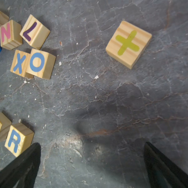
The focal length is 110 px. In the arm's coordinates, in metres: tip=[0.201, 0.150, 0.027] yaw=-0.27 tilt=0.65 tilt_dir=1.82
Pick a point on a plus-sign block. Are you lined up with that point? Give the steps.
Plus-sign block: pixel (128, 43)
Spot straight below the gripper: (99, 143)
Gap right in the picture ≈ 0.032 m
Gap up in the picture ≈ 0.091 m
Picture right, in the arm's axes = (cos(yaw), sin(yaw)) = (cos(-0.27), sin(-0.27)) = (0.964, -0.267)
Picture up, in the arm's axes = (-sin(yaw), cos(yaw)) = (0.267, 0.964)
Move = gap right × picture right + gap up × picture up = 0.032 × (0.964, -0.267) + 0.091 × (0.267, 0.964) = (0.055, 0.079) m
New position = tip + move = (0.201, 0.150) + (0.055, 0.079) = (0.256, 0.229) m
Length of the move = √(0.055² + 0.079²) = 0.096 m
Lined up (within 0.02 m)? 0.096 ≥ 0.02, so no
